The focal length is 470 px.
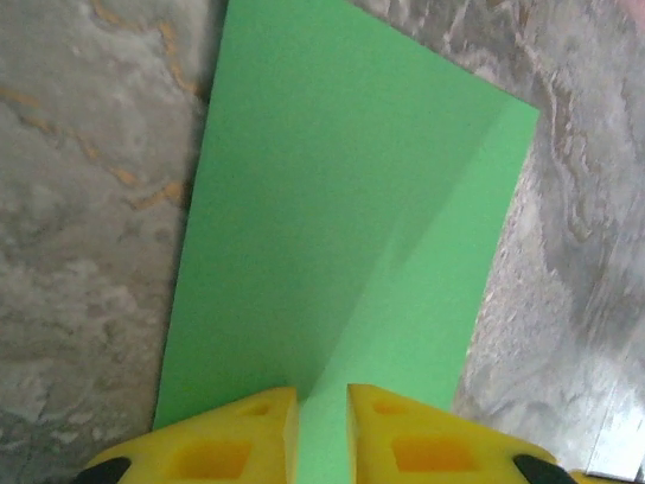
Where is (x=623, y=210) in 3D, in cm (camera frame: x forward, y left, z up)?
(21.2, -13.6, 1.4)

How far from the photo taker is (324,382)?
0.321ft

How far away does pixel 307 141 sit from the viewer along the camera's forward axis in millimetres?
76

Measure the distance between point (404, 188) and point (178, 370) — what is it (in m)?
0.056

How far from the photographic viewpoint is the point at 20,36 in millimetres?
47

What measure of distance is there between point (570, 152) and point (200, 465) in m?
0.144

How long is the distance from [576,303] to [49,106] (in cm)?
21.3

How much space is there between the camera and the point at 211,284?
0.072 metres

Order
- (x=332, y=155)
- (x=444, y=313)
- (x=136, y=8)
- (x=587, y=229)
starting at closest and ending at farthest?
(x=136, y=8) < (x=332, y=155) < (x=444, y=313) < (x=587, y=229)

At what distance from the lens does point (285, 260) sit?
0.262 feet

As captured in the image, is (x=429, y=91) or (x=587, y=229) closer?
(x=429, y=91)

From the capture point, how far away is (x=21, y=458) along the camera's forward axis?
0.060 meters

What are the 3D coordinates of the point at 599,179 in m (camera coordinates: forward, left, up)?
(0.179, -0.106, 0.024)

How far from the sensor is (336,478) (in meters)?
0.112

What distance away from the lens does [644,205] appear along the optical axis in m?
0.234

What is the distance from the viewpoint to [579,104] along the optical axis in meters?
0.147

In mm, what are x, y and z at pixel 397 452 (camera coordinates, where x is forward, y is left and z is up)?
(70, -11, -31)

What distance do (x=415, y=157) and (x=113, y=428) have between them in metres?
0.073

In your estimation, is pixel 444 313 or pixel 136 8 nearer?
pixel 136 8

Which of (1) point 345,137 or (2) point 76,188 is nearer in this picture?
(2) point 76,188

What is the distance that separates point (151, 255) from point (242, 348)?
25mm

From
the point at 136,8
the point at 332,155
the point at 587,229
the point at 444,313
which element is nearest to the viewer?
the point at 136,8
